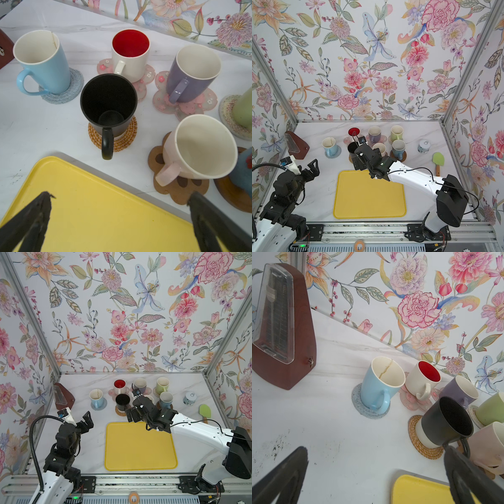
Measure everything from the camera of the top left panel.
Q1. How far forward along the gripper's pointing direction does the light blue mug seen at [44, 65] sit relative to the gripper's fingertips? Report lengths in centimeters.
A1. 20.3 centimeters

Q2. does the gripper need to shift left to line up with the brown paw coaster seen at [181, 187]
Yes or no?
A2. no

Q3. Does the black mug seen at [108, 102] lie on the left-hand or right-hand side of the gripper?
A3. left

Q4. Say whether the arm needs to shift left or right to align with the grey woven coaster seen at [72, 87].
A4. left

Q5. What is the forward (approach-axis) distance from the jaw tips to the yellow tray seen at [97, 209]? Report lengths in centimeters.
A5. 9.5 centimeters

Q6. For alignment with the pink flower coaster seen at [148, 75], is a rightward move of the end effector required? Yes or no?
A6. yes

